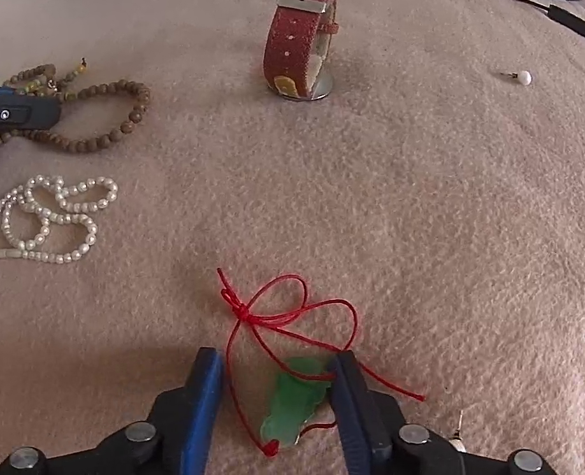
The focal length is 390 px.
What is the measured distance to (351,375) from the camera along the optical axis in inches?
3.98

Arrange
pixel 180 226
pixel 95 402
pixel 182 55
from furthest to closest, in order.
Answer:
1. pixel 182 55
2. pixel 180 226
3. pixel 95 402

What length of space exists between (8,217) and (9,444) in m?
0.104

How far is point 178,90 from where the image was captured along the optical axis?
18.5cm

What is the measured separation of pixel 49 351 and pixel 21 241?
0.053 m

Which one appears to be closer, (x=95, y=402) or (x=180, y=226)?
(x=95, y=402)

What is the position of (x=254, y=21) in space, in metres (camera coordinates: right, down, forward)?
(-0.022, -0.136, 0.218)

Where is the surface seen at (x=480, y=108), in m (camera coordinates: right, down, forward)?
(0.095, -0.065, 0.173)

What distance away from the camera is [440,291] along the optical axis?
129 millimetres

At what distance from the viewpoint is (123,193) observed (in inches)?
6.01

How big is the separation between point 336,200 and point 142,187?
7.9cm

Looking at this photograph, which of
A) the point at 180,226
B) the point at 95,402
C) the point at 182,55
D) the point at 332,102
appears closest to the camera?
the point at 95,402

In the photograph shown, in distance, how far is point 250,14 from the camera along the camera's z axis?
0.223m

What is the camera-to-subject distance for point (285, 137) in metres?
0.164

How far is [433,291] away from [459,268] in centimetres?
1.4

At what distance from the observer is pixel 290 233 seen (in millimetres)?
141

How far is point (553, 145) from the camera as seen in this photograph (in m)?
0.162

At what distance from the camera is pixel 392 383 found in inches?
4.52

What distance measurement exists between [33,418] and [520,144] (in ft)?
0.776

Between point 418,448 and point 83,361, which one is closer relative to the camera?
point 418,448

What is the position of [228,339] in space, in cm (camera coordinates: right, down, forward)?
(-2.1, 3.3, 12.3)

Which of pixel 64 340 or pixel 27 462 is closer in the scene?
pixel 27 462

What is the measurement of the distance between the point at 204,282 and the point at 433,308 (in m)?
0.079
